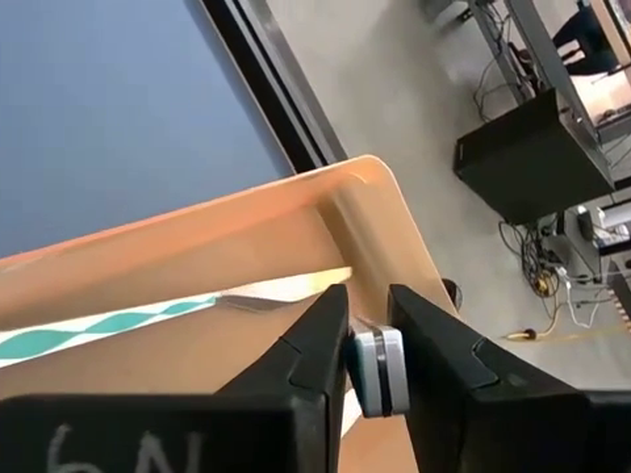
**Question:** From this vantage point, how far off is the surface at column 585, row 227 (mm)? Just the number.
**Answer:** 2953

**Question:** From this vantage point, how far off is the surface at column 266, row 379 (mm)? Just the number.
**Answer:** 62

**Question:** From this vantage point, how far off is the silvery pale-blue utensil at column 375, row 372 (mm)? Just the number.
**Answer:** 79

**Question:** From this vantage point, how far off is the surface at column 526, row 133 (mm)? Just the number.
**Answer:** 1985

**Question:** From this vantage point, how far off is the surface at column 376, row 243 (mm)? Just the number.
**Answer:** 290

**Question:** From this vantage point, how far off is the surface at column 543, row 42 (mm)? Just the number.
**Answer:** 2233

